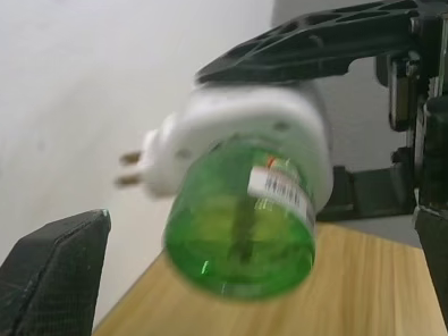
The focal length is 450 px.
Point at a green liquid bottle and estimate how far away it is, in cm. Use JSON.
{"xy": [261, 237], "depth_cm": 11.9}
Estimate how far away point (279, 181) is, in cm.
12.0
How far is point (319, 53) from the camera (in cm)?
13.5
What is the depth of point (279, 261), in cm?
12.2
